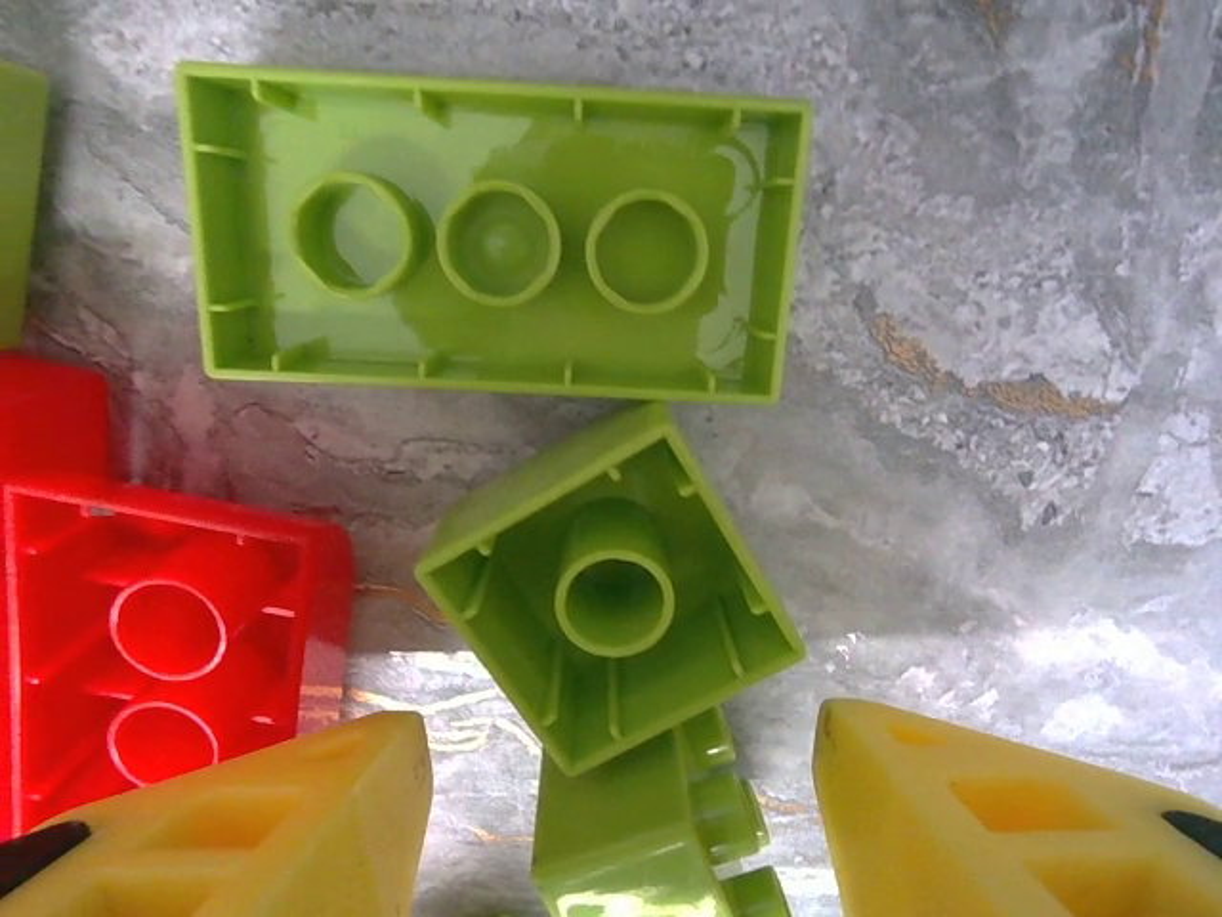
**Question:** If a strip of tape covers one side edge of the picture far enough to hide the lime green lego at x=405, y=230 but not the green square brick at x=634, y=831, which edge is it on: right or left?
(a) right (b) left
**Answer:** (b) left

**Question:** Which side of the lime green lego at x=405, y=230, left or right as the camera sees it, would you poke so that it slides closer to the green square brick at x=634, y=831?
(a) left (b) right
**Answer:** (a) left

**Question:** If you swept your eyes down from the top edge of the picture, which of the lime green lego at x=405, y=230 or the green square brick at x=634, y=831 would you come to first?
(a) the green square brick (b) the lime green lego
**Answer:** (b) the lime green lego

